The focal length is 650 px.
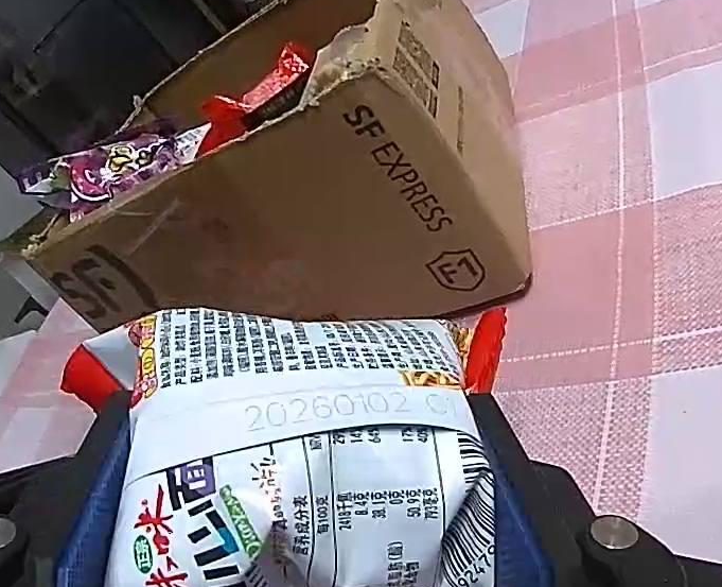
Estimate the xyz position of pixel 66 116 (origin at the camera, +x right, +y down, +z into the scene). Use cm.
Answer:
(-148.0, -88.6, 296.2)

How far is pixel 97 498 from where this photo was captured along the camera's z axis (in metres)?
0.086

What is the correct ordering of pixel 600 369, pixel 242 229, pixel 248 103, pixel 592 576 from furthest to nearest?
pixel 248 103 → pixel 242 229 → pixel 600 369 → pixel 592 576

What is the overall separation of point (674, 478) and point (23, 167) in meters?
3.787

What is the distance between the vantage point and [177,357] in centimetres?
11.8

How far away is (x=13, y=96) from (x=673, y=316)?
3451mm

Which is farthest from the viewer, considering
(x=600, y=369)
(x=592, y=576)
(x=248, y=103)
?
(x=248, y=103)

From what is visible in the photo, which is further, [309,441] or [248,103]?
[248,103]

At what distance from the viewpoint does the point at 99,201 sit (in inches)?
12.34

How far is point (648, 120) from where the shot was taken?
0.279 metres

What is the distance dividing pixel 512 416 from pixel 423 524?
0.445ft

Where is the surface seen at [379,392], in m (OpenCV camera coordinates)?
(0.003, 0.017, 0.112)

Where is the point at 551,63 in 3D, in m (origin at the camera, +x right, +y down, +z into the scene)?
(0.116, -0.134, 0.360)

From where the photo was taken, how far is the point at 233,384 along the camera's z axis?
11.1 cm

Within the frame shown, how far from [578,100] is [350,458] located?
0.924 ft

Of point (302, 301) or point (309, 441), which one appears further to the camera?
point (302, 301)

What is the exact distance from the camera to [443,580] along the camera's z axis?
102 millimetres

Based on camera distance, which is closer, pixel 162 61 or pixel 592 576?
pixel 592 576

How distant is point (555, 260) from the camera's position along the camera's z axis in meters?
0.261

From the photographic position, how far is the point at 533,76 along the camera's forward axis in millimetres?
364

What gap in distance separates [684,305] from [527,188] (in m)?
0.113

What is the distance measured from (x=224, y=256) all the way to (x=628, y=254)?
6.39 inches

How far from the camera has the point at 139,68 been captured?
2485 millimetres
